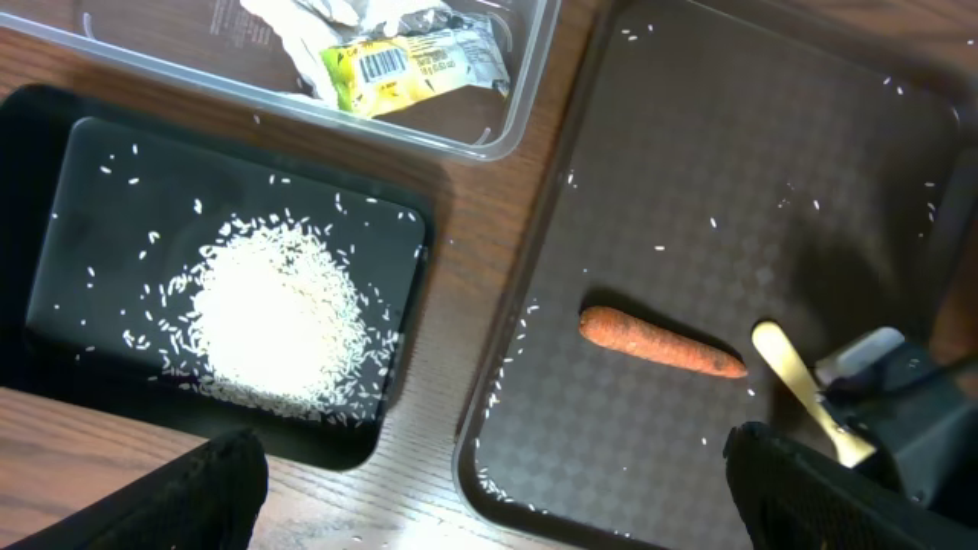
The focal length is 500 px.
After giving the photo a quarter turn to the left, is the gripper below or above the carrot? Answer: Below
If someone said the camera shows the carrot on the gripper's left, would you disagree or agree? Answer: Disagree
